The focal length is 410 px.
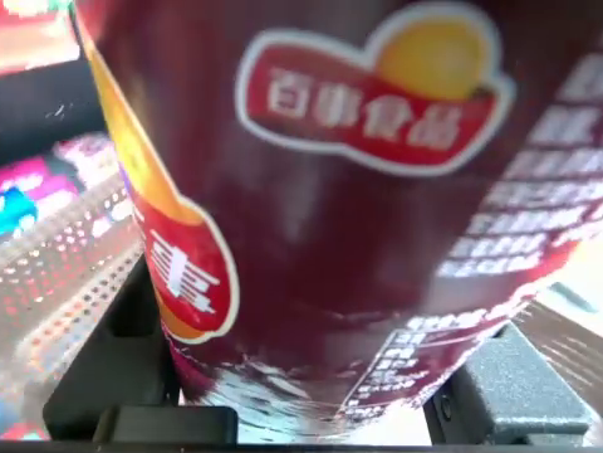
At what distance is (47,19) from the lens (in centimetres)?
39.4

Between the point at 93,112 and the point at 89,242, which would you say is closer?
the point at 89,242

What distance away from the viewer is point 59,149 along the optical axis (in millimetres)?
738

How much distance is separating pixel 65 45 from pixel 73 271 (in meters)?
0.25

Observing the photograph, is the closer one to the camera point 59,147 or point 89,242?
point 89,242

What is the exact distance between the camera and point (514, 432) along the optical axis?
0.07m

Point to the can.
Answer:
[366,189]

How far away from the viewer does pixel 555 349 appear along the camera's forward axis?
453 mm

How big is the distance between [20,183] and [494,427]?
78.4cm

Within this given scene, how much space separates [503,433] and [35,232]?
1.149 ft

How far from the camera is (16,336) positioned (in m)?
0.30

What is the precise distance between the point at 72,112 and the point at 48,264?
19.98 inches

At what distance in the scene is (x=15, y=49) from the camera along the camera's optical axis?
0.38 meters

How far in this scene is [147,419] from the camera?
6.4 cm

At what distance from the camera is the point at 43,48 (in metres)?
0.40

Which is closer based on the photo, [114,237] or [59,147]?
[114,237]

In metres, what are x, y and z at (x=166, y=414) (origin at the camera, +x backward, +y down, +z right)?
(-0.065, 0.031, -0.022)

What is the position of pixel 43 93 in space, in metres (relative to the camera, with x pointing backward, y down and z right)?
(-0.651, -0.223, -0.435)
